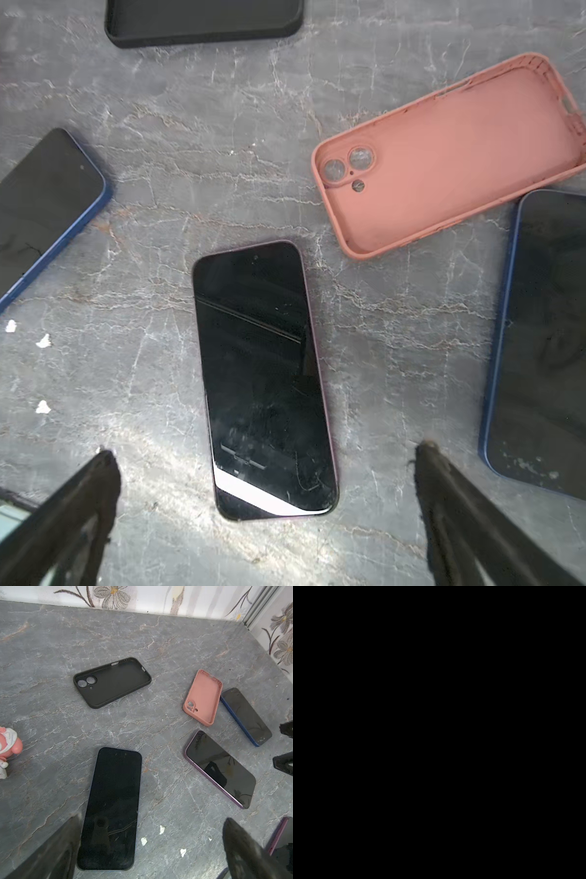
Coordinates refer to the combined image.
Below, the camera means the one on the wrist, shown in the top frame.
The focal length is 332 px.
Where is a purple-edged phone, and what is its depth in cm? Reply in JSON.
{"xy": [262, 375], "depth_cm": 19.8}
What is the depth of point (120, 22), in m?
0.256
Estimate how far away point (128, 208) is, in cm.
23.5
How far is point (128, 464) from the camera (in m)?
0.208
